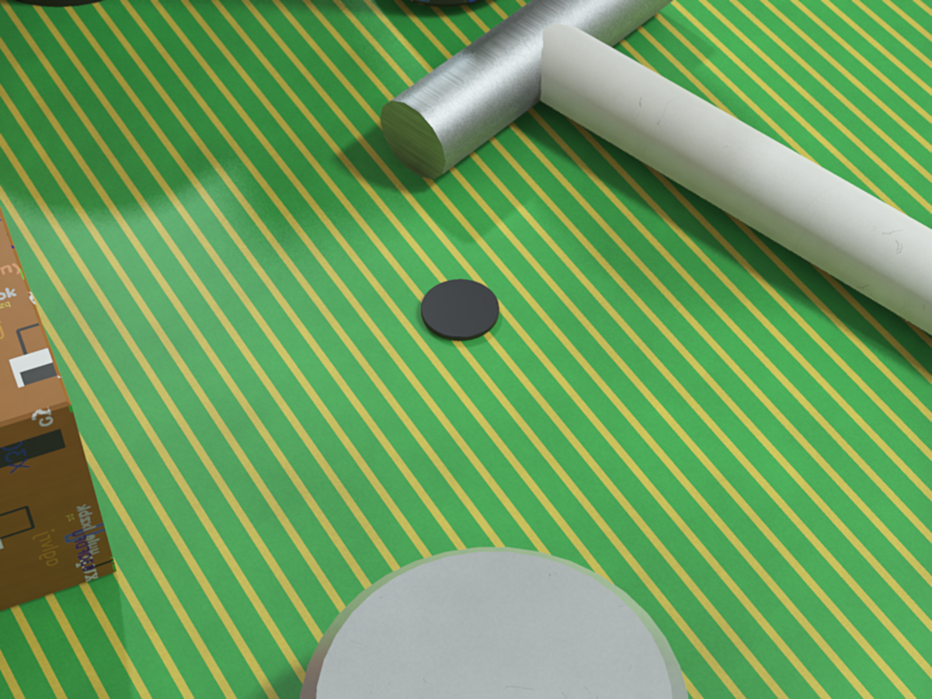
Comparing point (x=579, y=615) with the coin at (x=460, y=310), the nearer to the camera is point (x=579, y=615).
The straight-line distance between point (x=433, y=179) and point (x=575, y=401) is 92 mm.
The camera's distance to point (x=32, y=171) comes out to 548 mm.
From where the picture was taken, point (x=458, y=272) is about 520 mm away.
From the lens, point (x=575, y=401) is about 489 mm away.
The distance between the lens and point (x=95, y=250) is 526 mm.
From the lens, point (x=433, y=179) is about 541 mm away.
